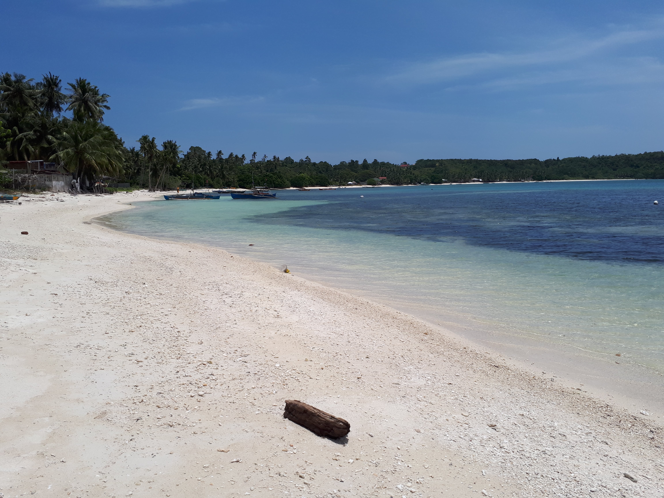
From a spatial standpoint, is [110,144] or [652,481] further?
[110,144]

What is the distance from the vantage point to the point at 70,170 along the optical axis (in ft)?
168

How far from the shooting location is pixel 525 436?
3.94m

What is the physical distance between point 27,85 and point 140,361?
65284mm

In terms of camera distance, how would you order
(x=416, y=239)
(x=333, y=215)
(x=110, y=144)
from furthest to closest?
(x=110, y=144), (x=333, y=215), (x=416, y=239)

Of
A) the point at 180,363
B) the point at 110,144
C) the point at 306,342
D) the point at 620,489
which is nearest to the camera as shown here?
the point at 620,489

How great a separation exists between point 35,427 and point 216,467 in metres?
1.49

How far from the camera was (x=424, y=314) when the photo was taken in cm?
815

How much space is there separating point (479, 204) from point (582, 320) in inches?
1975

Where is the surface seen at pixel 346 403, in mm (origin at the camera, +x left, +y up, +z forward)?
(-136, -1492, 4246)

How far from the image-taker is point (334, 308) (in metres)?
7.90

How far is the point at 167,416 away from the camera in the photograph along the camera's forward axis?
12.2 feet

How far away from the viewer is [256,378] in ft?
15.1

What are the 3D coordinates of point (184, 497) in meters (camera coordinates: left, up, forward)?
(0.95, -1.60, 2.83)

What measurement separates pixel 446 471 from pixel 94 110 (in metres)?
70.7

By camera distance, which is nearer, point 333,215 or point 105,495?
point 105,495

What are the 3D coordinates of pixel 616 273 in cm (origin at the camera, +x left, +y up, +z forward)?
(-796, -70, 1230)

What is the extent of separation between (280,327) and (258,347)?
920 millimetres

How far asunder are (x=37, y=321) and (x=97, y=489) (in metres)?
3.75

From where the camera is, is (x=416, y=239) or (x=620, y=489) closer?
(x=620, y=489)

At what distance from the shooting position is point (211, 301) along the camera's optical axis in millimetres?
7617

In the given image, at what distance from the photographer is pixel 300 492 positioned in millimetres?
2975

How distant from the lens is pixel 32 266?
8.95m
